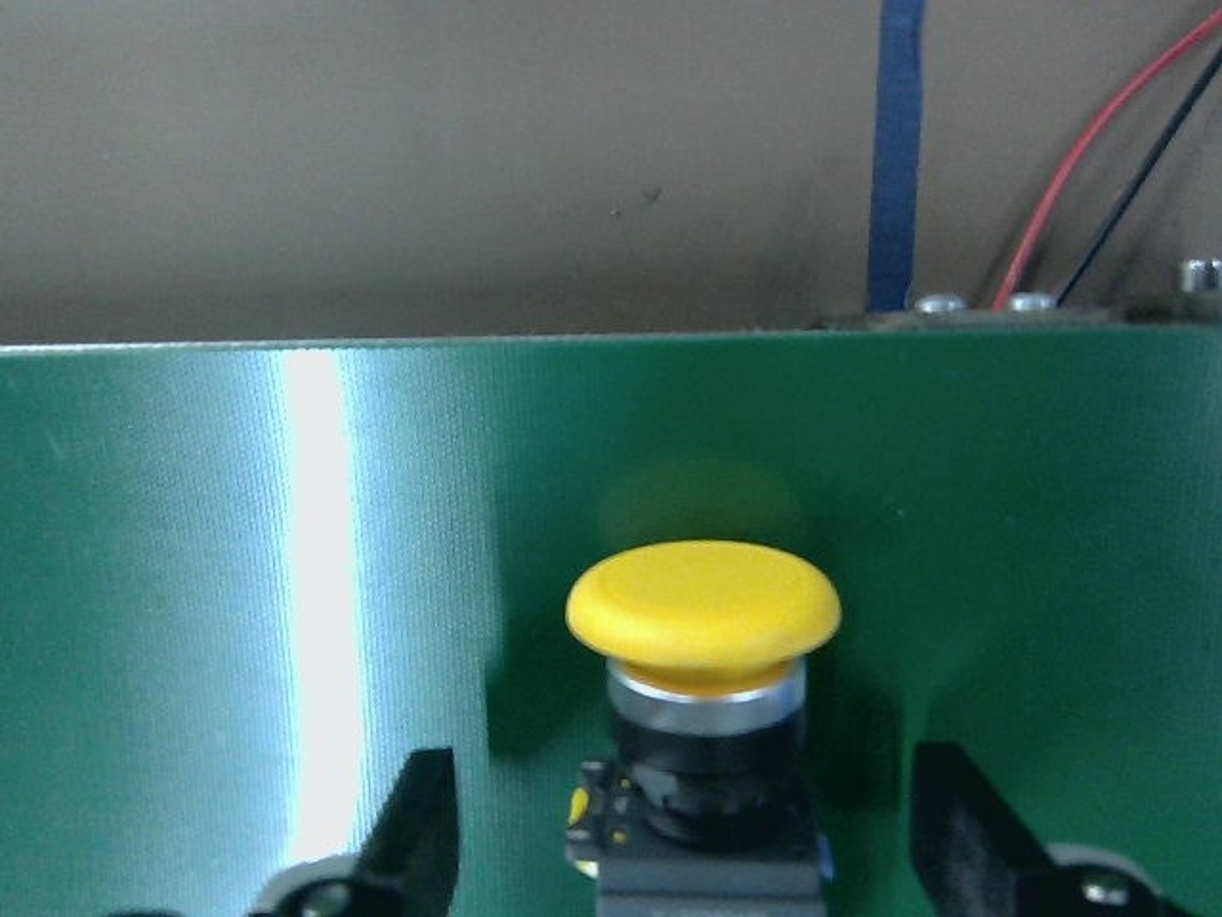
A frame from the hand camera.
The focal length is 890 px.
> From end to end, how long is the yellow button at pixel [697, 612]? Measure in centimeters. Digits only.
4.1
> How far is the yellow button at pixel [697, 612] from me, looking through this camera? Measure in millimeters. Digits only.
129
